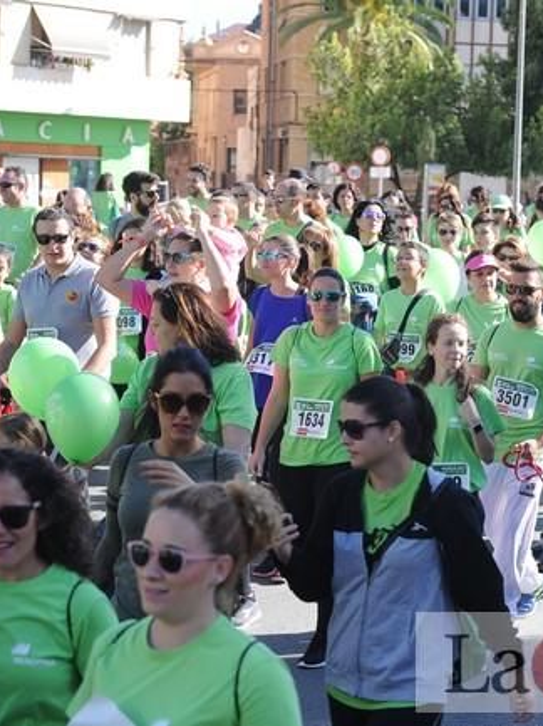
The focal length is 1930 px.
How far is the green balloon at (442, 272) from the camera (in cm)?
1260.2
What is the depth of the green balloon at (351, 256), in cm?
1295.7
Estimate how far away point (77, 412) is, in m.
6.94
